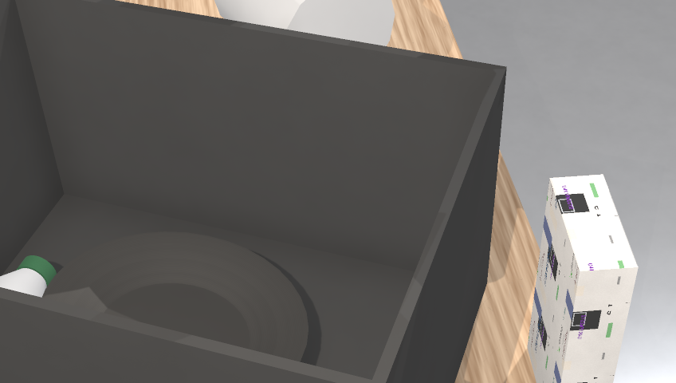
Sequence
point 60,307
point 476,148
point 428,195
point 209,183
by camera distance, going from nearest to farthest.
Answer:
point 60,307, point 476,148, point 428,195, point 209,183

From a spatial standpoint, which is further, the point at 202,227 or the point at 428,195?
the point at 202,227

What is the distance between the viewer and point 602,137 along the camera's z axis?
2016 millimetres

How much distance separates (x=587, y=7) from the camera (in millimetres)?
2333

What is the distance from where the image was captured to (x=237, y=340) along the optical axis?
2.814 ft

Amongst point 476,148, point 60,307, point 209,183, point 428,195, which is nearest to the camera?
point 60,307

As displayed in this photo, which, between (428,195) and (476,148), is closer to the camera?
(476,148)

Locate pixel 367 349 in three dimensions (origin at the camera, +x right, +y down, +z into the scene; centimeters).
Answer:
(2.3, 12.3, 88.1)

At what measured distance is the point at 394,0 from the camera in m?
1.261

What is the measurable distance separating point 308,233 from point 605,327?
30.1 cm

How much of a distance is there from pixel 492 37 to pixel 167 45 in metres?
1.473

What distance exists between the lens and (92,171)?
39.12 inches

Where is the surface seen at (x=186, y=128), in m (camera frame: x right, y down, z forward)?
(-0.124, -0.051, 0.921)

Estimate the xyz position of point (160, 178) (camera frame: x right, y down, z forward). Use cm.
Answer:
(-15.3, -1.1, 97.0)

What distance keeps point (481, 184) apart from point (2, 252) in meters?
0.420

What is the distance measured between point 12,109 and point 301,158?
24.1 cm

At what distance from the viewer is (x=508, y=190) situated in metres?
1.020

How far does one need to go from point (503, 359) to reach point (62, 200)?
424mm

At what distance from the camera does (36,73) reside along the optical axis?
36.84 inches

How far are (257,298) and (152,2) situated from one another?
506 mm

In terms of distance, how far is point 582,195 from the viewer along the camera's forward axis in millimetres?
748

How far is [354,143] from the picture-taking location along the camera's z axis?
34.28 inches

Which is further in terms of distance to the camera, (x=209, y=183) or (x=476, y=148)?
(x=209, y=183)
